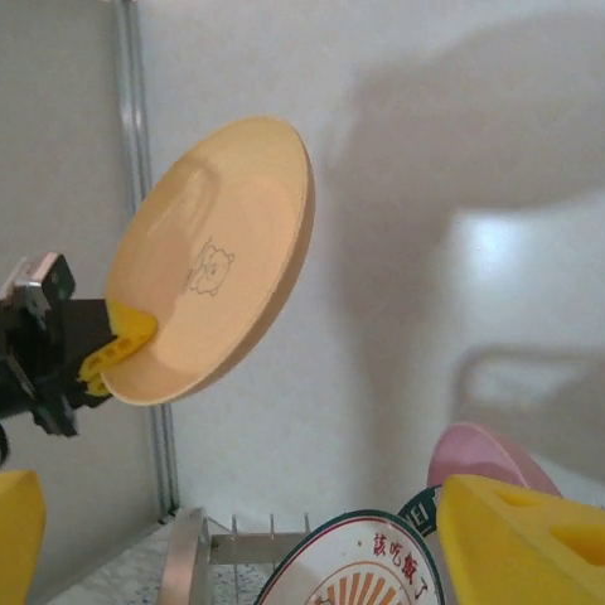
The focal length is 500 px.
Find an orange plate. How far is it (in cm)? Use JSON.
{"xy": [213, 265], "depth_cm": 33.5}
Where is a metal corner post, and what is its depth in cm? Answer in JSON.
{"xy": [134, 114], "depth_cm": 82.8}
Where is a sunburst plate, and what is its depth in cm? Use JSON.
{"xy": [364, 567], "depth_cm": 31.2}
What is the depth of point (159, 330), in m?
0.340
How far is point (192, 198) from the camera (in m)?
0.379
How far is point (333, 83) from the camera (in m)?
0.560
